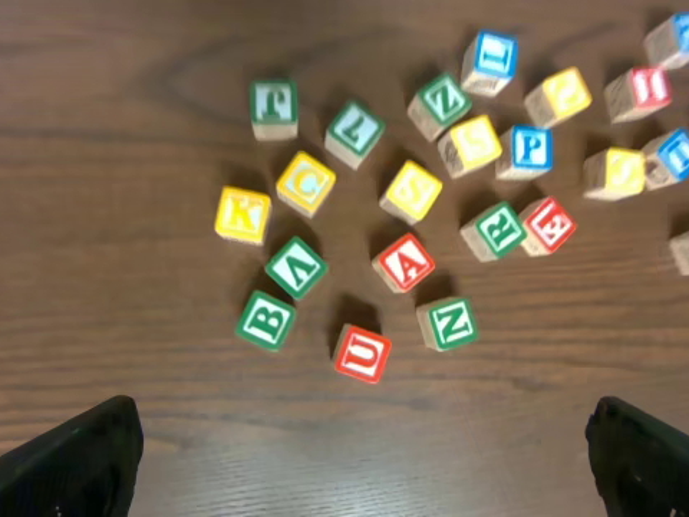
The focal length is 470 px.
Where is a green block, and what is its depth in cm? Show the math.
Position in the image: (294, 267)
Edge pixels: (279, 251), (313, 284)
Apparent span = √((313 - 279)² + (284 - 251)²) = 47 px
True span ≈ 3.0 cm
Depth = focal length × true span / apparent span = 470 × 3.0 / 47 = 30.0 cm
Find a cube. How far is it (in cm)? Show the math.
Position in the image: (438, 106)
Edge pixels: (415, 124), (460, 88)
Apparent span = √((460 - 415)² + (124 - 88)²) = 58 px
True span ≈ 3.9 cm
Depth = focal length × true span / apparent span = 470 × 3.9 / 58 = 31.6 cm
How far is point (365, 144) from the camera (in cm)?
31.4
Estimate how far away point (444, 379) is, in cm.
34.0
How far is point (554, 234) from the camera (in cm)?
32.8
